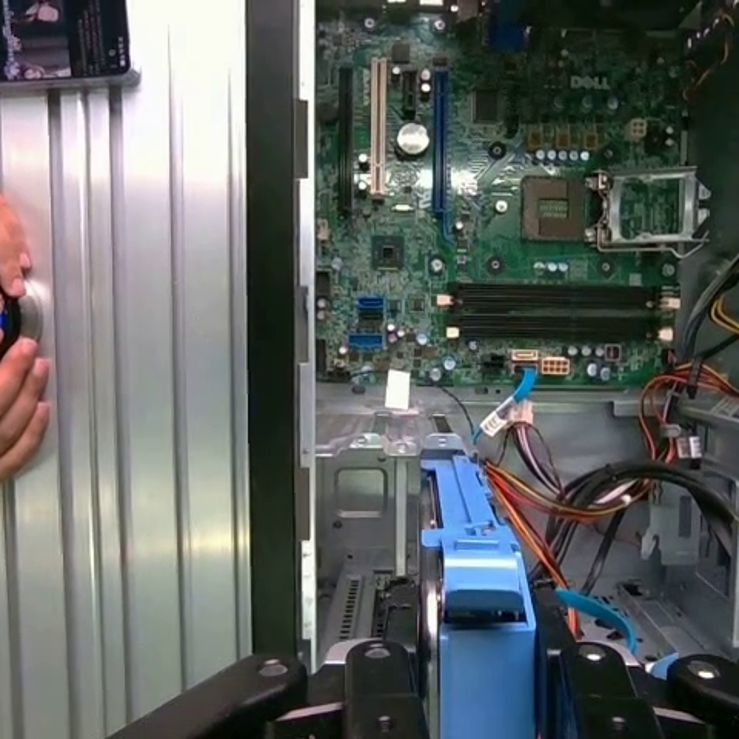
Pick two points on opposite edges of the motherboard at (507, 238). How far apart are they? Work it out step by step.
True size ≈ 22.3 cm
Opposite edges: (505, 381), (511, 36)
Size in pixels = sqrt((511 - 505)^2 + (381 - 36)^2) = 345 px
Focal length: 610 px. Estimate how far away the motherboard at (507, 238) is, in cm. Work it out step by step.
Depth = focal length * true size / size in pixels = 610 * 22.3 / 345 = 39.4 cm
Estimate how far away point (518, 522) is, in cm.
36.5
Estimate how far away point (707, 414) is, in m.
0.360
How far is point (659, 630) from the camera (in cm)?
37.2
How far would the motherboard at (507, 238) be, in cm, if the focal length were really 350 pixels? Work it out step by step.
Depth = focal length * true size / size in pixels = 350 * 22.3 / 345 = 22.6 cm
